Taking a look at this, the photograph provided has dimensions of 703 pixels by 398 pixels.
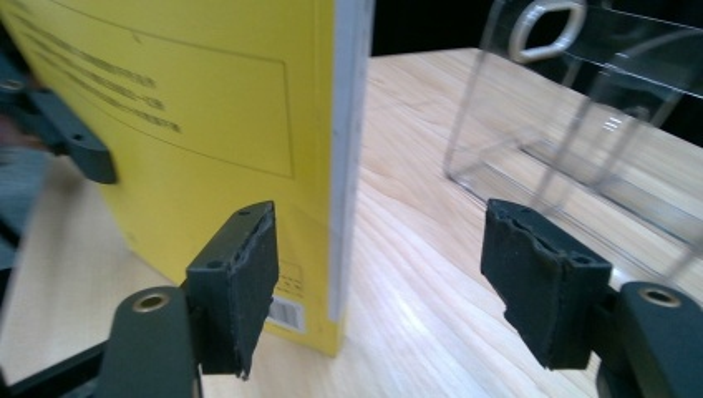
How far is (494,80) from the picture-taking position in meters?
0.26

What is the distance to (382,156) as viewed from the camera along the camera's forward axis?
12.91 inches

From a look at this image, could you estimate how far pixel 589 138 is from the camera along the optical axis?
228mm

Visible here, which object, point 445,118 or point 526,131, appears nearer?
point 526,131

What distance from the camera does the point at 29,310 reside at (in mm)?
190

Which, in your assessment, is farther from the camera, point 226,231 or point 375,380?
point 375,380

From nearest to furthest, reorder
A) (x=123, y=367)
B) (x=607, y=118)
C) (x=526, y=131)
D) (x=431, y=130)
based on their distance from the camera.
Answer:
(x=123, y=367) < (x=607, y=118) < (x=526, y=131) < (x=431, y=130)

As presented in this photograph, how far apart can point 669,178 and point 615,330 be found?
367 mm

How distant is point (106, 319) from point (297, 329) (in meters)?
0.10

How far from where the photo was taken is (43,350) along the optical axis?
0.17 m

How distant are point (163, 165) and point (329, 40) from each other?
0.289 feet

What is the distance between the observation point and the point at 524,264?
8.0cm

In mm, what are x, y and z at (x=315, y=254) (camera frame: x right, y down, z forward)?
(-13, 21, 136)

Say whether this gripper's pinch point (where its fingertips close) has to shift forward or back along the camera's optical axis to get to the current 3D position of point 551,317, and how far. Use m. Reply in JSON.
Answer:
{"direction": "back", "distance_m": 0.041}

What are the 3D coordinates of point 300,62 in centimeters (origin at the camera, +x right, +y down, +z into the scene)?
(-1.3, -3.6, 9.4)

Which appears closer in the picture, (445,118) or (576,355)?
(576,355)

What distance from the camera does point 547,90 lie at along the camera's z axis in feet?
1.04

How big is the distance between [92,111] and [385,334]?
16.7cm

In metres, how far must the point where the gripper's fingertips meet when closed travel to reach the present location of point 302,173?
0.03

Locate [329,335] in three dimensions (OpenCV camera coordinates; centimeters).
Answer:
(-1.0, 6.4, 16.9)

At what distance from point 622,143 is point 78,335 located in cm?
39.0

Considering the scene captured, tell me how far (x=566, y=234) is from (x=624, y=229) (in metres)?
0.25

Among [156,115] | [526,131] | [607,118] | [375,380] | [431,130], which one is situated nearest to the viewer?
[156,115]

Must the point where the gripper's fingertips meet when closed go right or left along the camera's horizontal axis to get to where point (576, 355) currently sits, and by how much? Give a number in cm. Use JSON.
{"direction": "right", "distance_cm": 3.7}

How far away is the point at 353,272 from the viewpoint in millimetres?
224

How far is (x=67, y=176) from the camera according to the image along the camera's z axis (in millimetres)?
277

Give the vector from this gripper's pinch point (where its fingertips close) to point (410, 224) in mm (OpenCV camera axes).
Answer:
(34, 12, 148)
